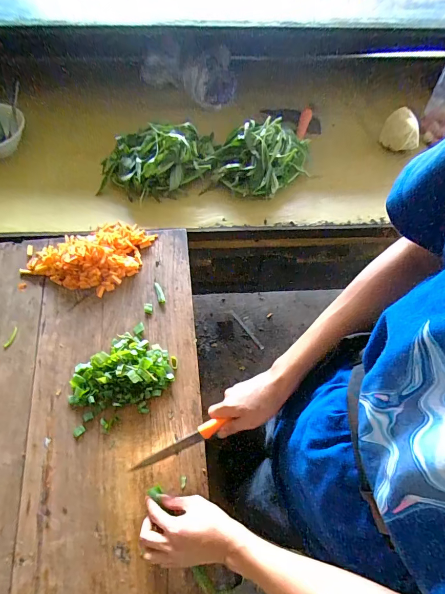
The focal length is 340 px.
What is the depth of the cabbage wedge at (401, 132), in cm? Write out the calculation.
Opposite edges: (400, 107), (400, 152)
True size: about 10.7 cm
Size in pixels = 152 - 107 = 45 px
Depth = focal length * true size / size in pixels = 340 * 10.7 / 45 = 80.8 cm
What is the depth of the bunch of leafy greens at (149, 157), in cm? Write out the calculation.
Opposite edges: (101, 164), (209, 162)
True size: about 23.5 cm
Size in pixels = sqrt((209 - 101)^2 + (164 - 162)^2) = 108 px
Depth = focal length * true size / size in pixels = 340 * 23.5 / 108 = 74.0 cm
